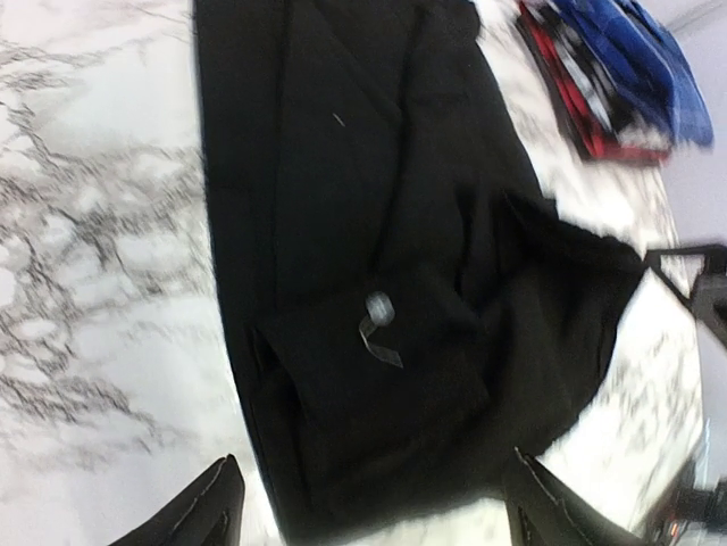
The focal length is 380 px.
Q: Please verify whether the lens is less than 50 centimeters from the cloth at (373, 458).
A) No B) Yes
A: B
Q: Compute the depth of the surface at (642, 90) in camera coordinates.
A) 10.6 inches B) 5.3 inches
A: A
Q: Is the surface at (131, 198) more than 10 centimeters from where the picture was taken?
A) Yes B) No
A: A
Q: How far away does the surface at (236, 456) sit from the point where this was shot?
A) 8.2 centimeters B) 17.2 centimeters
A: B
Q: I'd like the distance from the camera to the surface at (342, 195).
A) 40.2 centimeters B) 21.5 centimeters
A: B
